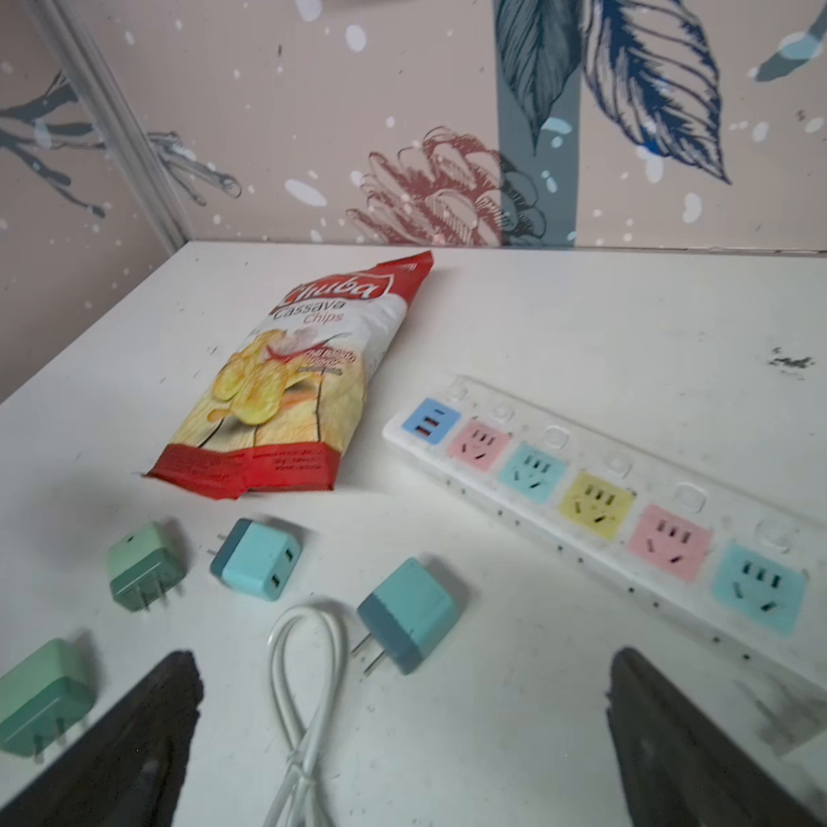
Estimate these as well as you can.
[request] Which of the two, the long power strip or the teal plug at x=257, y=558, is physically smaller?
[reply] The teal plug.
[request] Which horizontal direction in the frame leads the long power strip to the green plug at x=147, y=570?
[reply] Left.
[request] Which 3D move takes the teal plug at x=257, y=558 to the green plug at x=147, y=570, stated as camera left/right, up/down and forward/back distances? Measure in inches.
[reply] Left: 3.2 inches, down: 0.5 inches, forward: 0.5 inches.
